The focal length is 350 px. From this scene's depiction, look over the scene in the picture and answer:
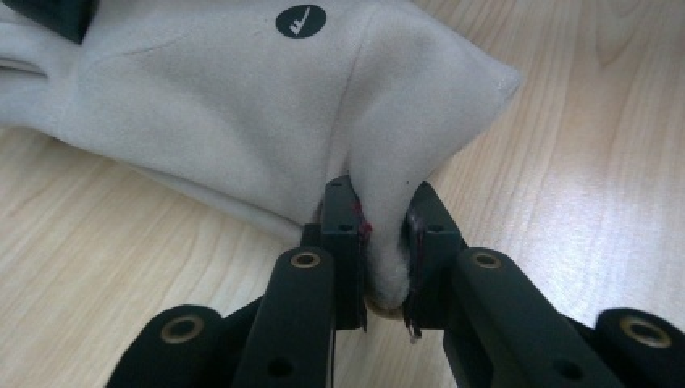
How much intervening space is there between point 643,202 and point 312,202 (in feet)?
0.39

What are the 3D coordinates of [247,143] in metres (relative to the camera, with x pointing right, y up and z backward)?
(-0.032, 0.018, -0.120)

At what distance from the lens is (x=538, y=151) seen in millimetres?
138

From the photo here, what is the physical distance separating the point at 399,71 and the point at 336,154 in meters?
0.03

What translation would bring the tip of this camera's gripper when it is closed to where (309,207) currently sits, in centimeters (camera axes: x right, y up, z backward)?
(-2.1, 0.3, -0.8)

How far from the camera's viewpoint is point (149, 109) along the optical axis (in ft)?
0.40

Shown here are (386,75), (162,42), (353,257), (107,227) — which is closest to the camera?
(353,257)

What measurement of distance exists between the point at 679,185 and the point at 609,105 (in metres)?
0.04

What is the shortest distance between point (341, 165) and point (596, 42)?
0.437ft

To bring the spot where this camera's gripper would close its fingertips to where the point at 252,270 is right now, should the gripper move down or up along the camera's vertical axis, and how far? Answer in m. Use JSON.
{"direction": "down", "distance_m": 0.023}

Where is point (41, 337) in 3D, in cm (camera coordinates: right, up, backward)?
(-12.3, -5.8, -14.2)

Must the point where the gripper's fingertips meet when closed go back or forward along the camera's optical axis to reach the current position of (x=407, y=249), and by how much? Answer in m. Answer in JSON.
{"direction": "back", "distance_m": 0.024}

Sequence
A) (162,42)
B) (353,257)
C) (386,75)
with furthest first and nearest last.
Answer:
(162,42), (386,75), (353,257)

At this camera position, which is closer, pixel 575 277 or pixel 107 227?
pixel 575 277

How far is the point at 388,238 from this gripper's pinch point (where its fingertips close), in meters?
0.02

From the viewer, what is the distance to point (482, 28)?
0.17 m

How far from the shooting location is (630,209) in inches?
4.88

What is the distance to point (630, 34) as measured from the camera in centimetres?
15.2

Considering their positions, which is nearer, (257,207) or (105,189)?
(257,207)

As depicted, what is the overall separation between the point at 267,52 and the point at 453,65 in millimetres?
57

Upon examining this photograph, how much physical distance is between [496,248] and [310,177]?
0.07 metres

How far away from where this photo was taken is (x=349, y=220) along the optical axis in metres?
0.08

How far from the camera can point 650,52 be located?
0.15m

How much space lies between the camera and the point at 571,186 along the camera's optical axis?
0.13 meters

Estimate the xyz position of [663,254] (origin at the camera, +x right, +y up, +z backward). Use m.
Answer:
(0.107, -0.020, -0.117)

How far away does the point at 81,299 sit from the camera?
0.15 m

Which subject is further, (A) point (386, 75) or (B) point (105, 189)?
(B) point (105, 189)
